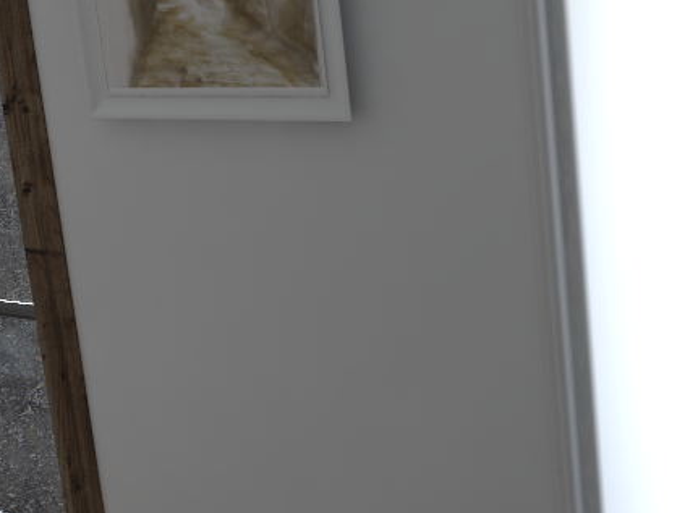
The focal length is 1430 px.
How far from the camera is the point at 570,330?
1.84 metres

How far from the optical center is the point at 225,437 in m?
2.17

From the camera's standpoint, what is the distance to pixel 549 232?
1.79 meters

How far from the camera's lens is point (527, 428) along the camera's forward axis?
191 centimetres

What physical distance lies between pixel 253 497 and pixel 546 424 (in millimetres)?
500

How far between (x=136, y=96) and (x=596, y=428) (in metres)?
0.76

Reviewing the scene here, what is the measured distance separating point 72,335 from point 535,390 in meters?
0.76

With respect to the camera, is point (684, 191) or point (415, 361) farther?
point (684, 191)

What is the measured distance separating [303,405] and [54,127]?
1.83 ft

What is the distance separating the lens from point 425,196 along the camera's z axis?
1872 millimetres

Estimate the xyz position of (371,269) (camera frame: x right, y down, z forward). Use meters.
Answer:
(0.04, 0.02, 1.95)

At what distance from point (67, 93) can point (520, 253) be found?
72 centimetres

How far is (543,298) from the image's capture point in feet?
6.02

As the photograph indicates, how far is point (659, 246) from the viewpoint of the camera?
207cm

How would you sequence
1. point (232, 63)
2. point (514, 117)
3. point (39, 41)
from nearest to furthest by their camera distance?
point (514, 117) < point (232, 63) < point (39, 41)

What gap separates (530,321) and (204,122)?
52 centimetres

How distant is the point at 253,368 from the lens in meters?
2.10

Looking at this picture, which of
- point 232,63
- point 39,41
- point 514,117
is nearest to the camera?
point 514,117

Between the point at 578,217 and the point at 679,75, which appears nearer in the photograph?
the point at 578,217

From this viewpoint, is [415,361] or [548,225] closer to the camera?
[548,225]

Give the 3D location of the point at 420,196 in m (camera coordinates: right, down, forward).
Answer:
(0.10, -0.08, 1.88)

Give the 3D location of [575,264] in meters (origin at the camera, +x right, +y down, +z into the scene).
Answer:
(0.28, 0.01, 1.81)

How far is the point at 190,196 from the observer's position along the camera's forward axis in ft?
6.74
